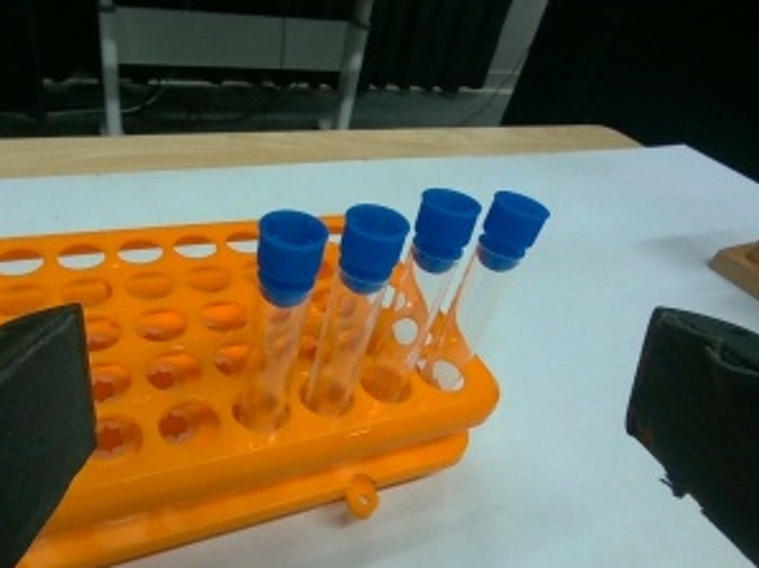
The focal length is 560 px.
Query: From the camera's view, which side of the blue screw cap at pixel [515, 217] faces away from the blue-capped test tube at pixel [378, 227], left or right, so a sideways reach there won't hit the blue-capped test tube?
Result: right
Query: In this photo, which way should my eyes move to go from the blue-capped test tube to the blue screw cap at pixel [515, 217], left or right?
Result: right
